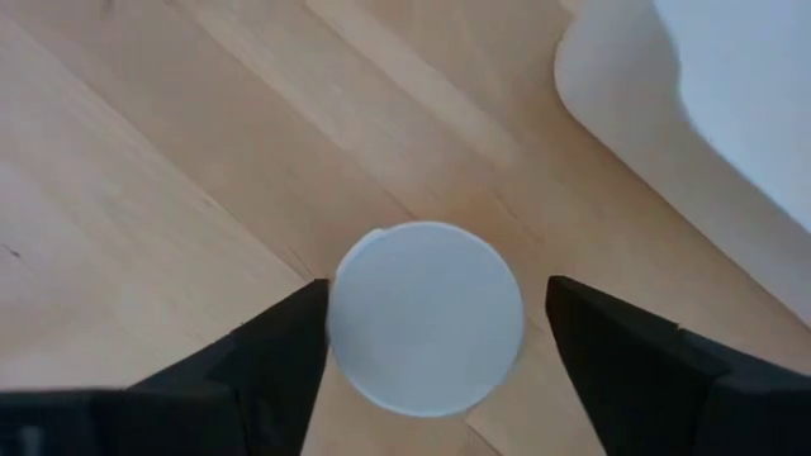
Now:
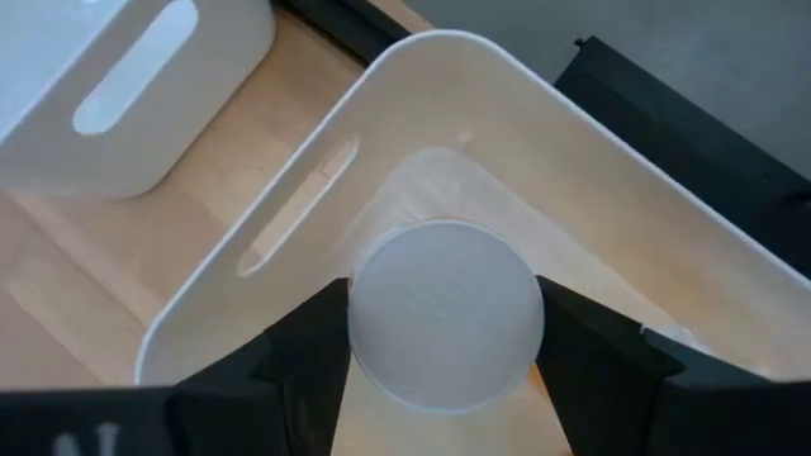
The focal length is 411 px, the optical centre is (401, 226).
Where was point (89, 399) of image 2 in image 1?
on the gripper
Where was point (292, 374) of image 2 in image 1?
on the gripper
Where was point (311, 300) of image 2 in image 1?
on the gripper
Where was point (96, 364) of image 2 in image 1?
[318, 115]
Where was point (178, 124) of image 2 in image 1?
out of view
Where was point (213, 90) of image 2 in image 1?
out of view
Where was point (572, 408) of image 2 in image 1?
on the gripper
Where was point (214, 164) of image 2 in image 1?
out of view
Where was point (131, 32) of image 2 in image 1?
out of view
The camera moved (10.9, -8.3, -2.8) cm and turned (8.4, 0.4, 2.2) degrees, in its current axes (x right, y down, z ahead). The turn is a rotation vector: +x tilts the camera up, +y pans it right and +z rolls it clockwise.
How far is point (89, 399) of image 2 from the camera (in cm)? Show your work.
Match in image 1: it moves with the camera, so can't triangulate
Depth by eye ~ 3.3 cm
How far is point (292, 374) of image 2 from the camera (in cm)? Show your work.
Match in image 1: it moves with the camera, so can't triangulate
Depth by eye ~ 6.2 cm
